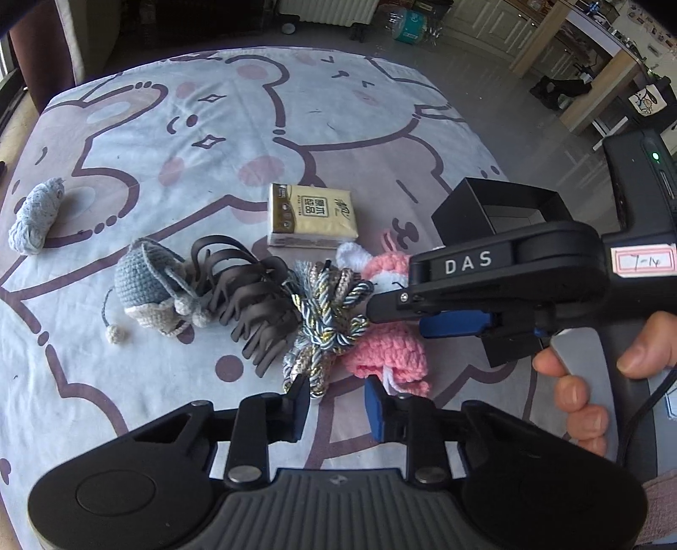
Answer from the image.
(1) I'd like the distance from the camera to point (107, 396).
Solution: 18.8 centimeters
(2) Let me know the depth of point (298, 476).
Solution: 6.0 centimeters
(3) What's the range from the camera to point (239, 427)?
Solution: 8.0 centimeters
